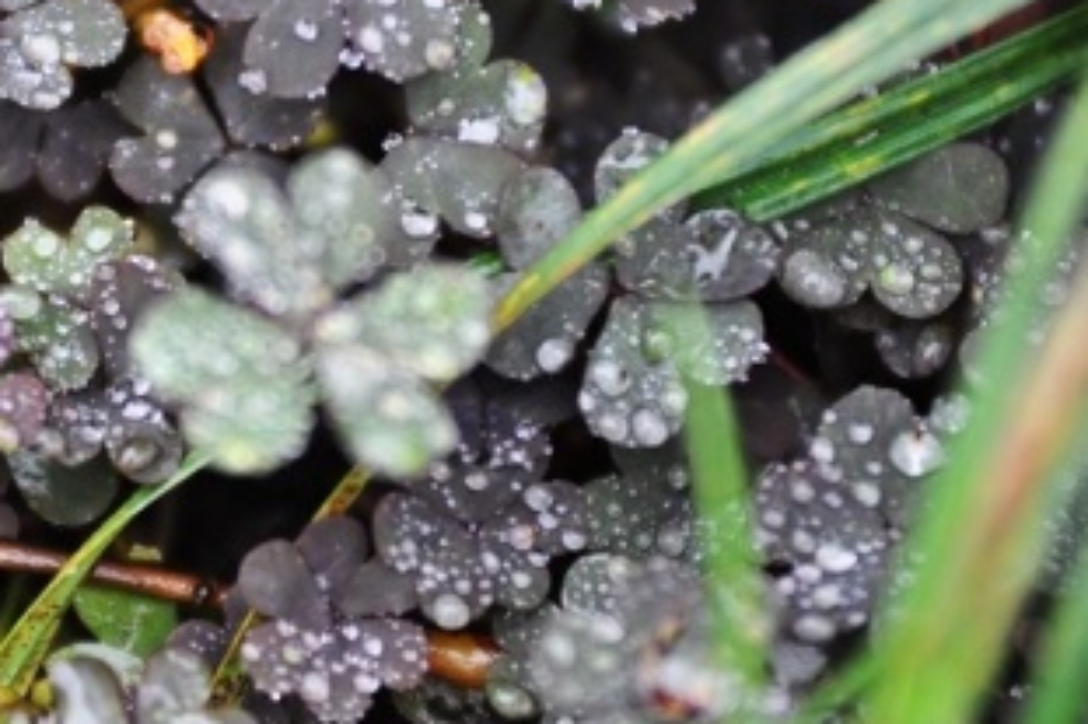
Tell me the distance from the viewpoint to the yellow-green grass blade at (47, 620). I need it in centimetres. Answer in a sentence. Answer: The camera sees the yellow-green grass blade at (47, 620) at a depth of 20.6 centimetres.
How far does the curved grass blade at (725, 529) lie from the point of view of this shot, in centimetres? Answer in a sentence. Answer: The curved grass blade at (725, 529) has a depth from the camera of 19.1 centimetres.
